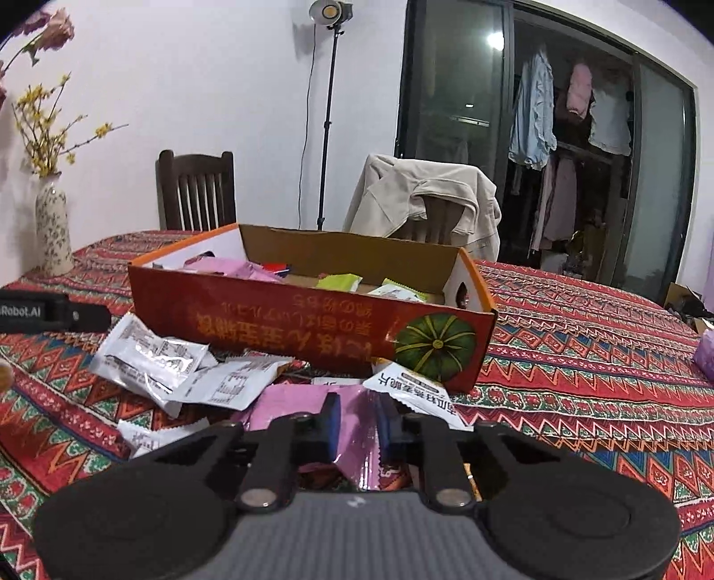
**What distance is the light stand at pixel <328, 111> from the camera at? Roughly is fine.**
156 centimeters

**How far off is the surface at <475, 354> from whoever took this picture? Roughly is fine.**
23 centimeters

**If I'm looking through this camera, how far away is the open orange cardboard box at pixel <290, 321>? Roughly is fine.**
25 centimeters

**For this photo, is the surface at <602, 417> or the surface at <386, 51> closer to the camera?**
the surface at <602, 417>

**the depth at the surface at <268, 537>? Roughly is fine.**
4 centimeters

